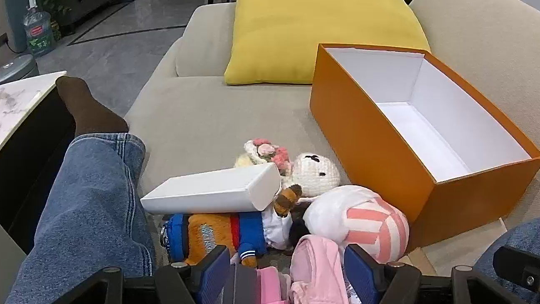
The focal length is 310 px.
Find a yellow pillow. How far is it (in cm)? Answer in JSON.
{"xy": [316, 20], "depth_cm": 53.5}
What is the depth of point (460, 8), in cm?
51.4
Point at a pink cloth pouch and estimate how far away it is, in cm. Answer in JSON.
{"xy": [320, 282], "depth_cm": 23.4}
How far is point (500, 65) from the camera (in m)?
0.407
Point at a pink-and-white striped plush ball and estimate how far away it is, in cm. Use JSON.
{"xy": [370, 224], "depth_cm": 25.3}
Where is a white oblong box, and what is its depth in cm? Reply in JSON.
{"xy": [212, 190], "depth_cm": 26.8}
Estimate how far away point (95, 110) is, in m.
0.454
